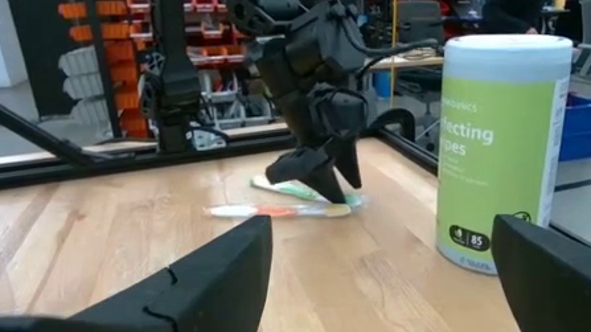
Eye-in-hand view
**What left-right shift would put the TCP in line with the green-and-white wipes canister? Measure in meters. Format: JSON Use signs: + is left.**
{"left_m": -0.128}

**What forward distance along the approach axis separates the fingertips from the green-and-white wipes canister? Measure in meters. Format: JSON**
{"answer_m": 0.243}

